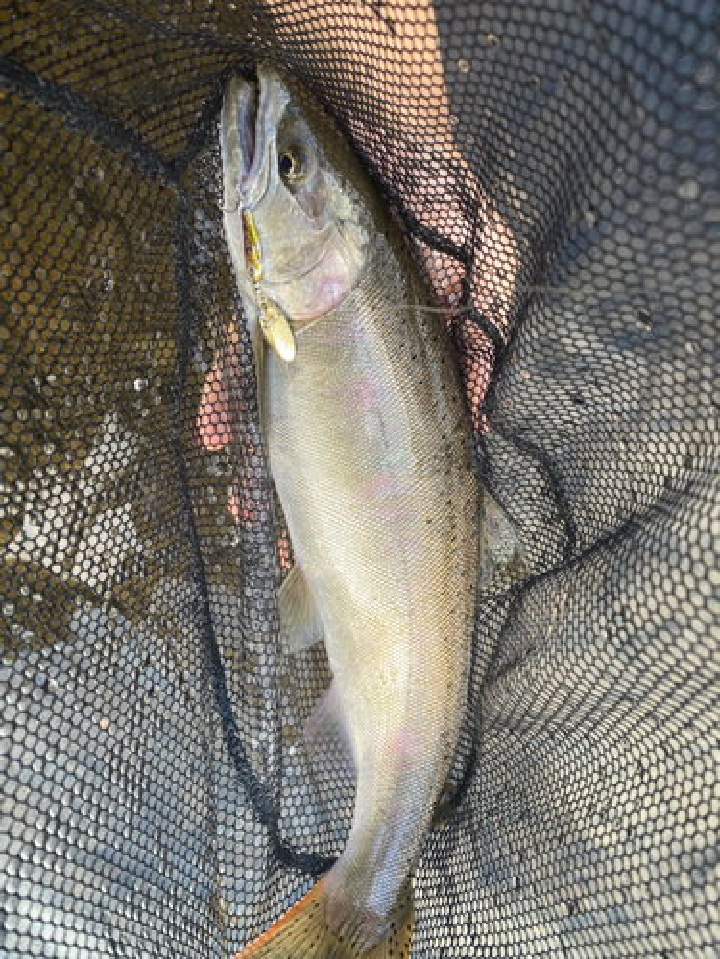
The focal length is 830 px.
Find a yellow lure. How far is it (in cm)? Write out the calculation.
Position in the image: (265, 309)
Edge pixels: (242, 211), (287, 361)
Span in the image = √((287 − 242)² + (361 − 211)²) = 157 px
True span ≈ 7.5 cm
Distance = focal length × true span ÷ span in the image = 830 × 7.5 ÷ 157 = 39.6 cm
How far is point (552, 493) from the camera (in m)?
0.416
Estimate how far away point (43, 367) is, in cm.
39.7
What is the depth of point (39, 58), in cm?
36.2
